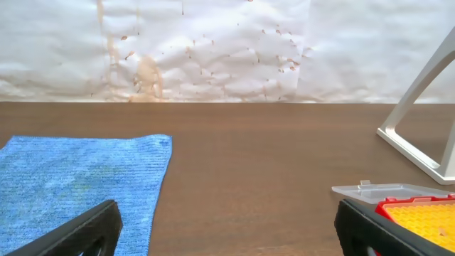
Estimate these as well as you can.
(1) What left-right shift would put the TCP in line with the tip box at pixel (419, 212)? Tell me briefly.
Solution: From here, 20.4 centimetres right.
(2) How far in front of the tool tip does the cloth at pixel (71, 185) sit along the gripper's axis, ignoring sideways offset? Tell me briefly.
Solution: 17.7 centimetres or so.
(3) Tell me whether the jaws would still fall short of the tip box at pixel (419, 212) once pushed 8 centimetres along their axis. Answer yes or no.
Solution: Yes
